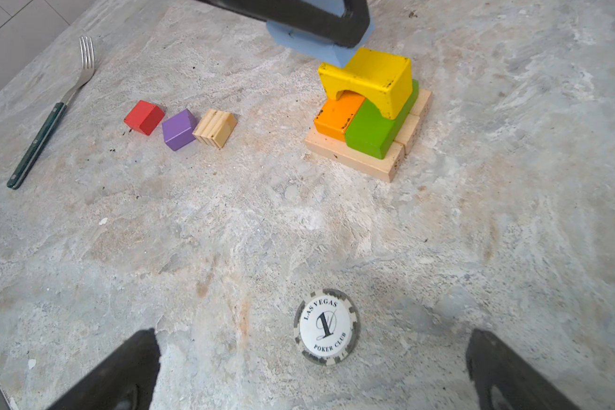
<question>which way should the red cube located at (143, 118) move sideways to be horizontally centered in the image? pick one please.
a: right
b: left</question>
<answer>a</answer>
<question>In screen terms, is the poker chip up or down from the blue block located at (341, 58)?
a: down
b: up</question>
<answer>a</answer>
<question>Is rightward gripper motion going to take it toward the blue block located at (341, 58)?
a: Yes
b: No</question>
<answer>a</answer>
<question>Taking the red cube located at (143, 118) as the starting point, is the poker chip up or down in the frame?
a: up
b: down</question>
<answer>b</answer>
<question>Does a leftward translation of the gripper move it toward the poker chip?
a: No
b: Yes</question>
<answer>a</answer>
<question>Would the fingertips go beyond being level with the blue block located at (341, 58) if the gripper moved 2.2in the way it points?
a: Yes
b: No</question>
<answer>b</answer>
